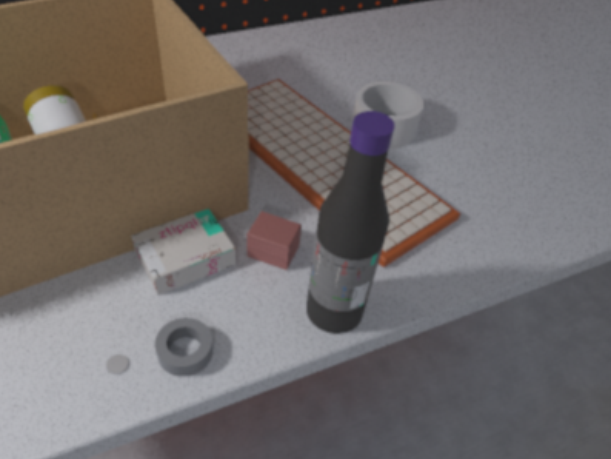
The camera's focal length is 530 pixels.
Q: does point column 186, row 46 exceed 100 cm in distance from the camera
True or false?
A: False.
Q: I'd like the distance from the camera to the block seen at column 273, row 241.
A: 55.8 cm.
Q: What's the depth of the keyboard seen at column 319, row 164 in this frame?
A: 68.9 cm.
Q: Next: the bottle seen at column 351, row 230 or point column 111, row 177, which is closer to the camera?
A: The bottle seen at column 351, row 230.
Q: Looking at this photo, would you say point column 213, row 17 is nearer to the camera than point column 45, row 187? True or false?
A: False.
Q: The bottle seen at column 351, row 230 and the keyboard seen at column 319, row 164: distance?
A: 27.7 cm.
